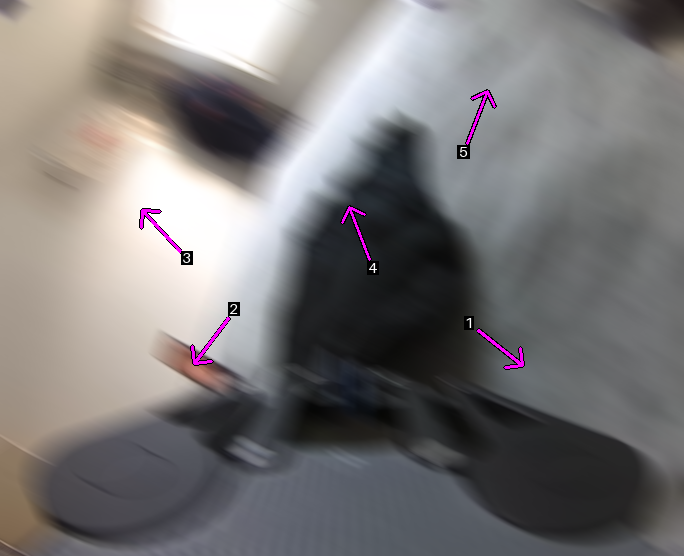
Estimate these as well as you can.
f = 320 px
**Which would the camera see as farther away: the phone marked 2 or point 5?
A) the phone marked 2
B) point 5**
A)

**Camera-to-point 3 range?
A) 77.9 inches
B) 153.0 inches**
A)

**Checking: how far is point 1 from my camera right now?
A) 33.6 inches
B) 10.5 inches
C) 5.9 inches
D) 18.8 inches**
C)

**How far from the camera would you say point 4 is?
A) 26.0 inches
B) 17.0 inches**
B)

